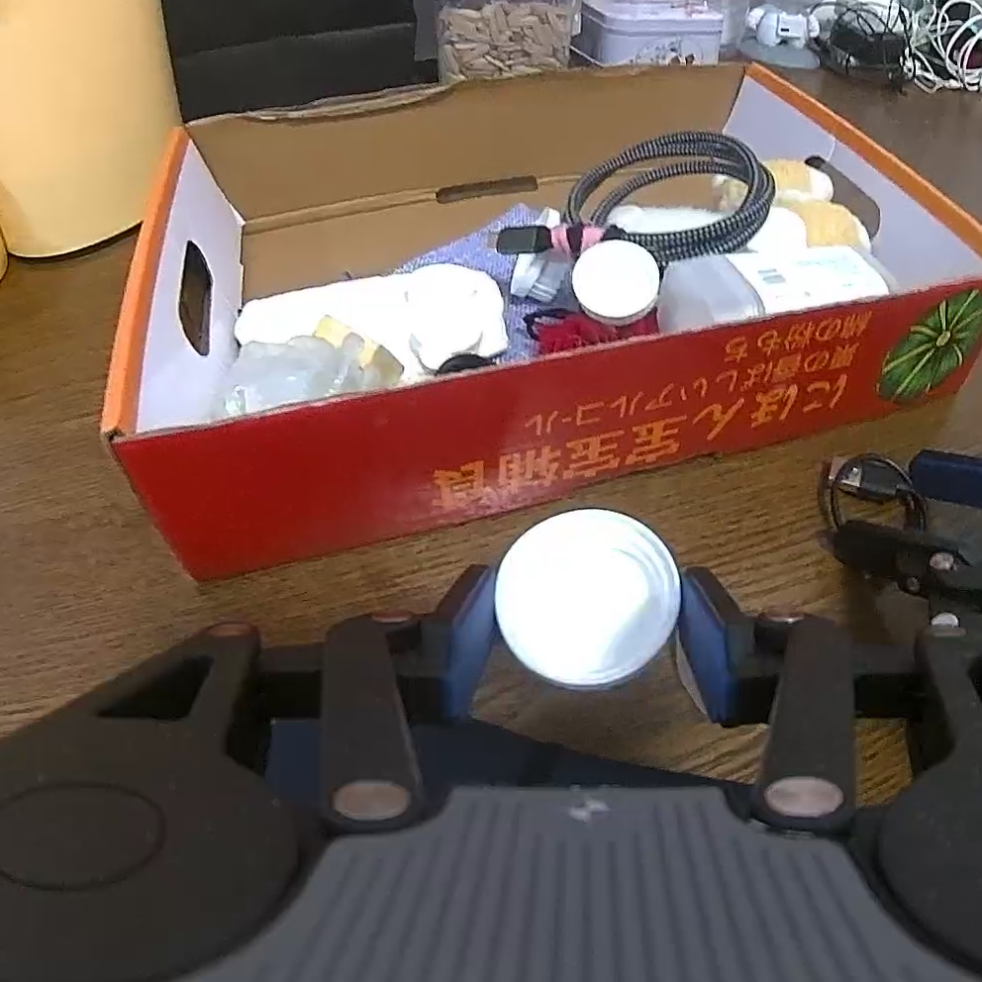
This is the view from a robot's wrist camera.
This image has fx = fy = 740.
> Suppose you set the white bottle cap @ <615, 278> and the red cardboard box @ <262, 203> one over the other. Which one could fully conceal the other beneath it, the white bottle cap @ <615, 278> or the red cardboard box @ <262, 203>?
the red cardboard box
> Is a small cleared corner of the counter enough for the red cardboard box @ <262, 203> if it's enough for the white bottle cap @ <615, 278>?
no
